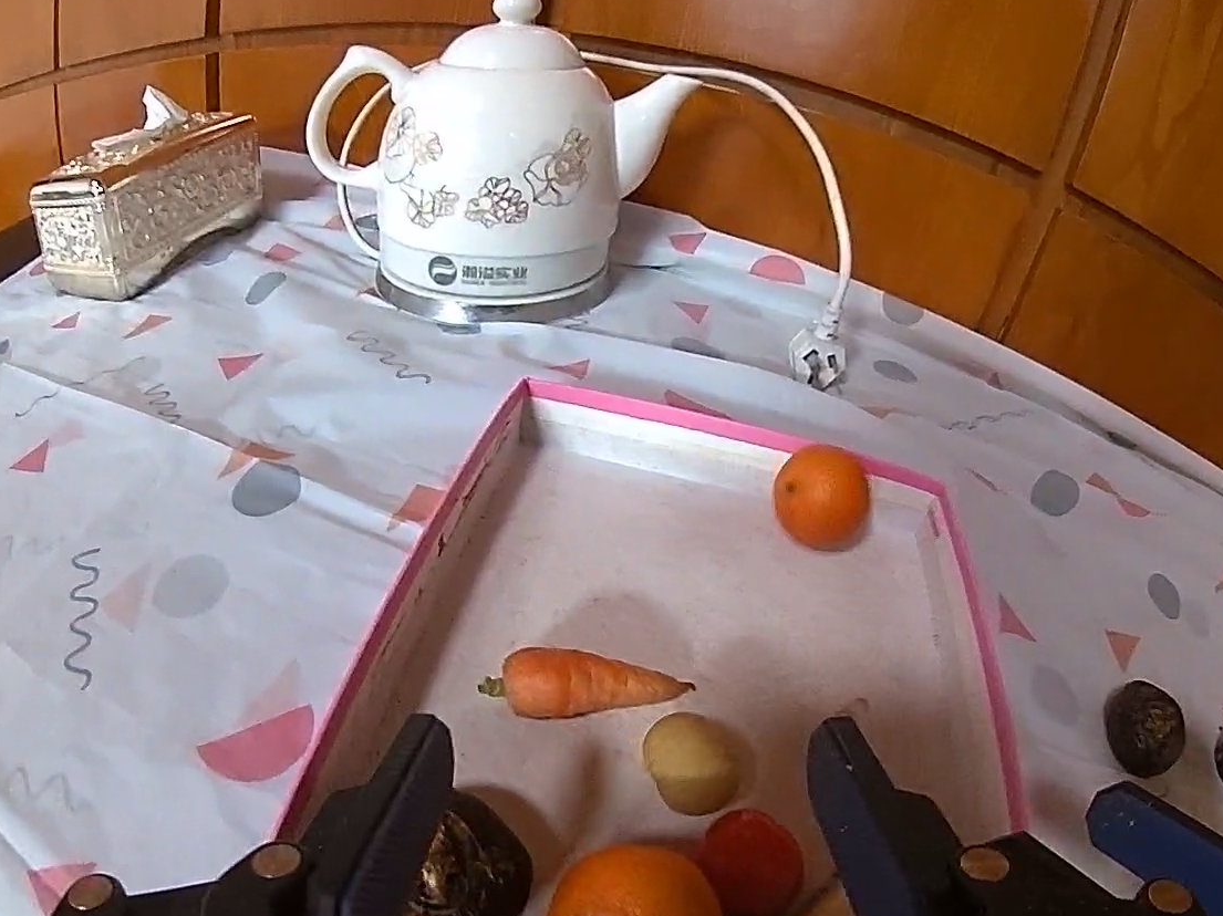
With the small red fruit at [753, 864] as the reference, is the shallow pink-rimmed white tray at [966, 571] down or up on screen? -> up
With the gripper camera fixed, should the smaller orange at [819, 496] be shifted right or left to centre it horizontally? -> left
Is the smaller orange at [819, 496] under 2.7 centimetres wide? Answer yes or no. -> no
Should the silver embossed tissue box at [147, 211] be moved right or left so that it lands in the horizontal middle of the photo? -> right
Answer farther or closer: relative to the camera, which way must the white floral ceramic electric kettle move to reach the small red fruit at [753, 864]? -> closer
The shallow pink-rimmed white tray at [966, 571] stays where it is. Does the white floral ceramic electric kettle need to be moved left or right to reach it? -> right
